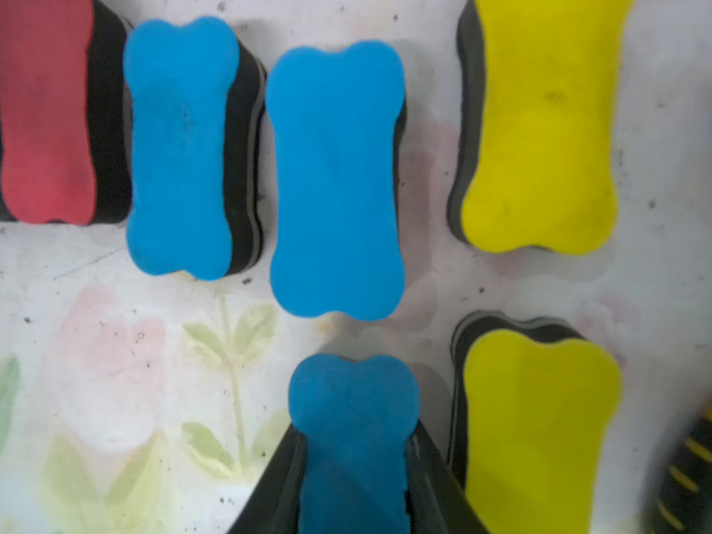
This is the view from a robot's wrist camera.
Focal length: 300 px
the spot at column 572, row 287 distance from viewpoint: 0.096 m
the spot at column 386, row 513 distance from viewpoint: 0.080 m
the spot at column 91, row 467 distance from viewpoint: 0.129 m
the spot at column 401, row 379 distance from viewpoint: 0.082 m
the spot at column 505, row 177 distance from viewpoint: 0.077 m
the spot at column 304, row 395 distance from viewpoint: 0.083 m
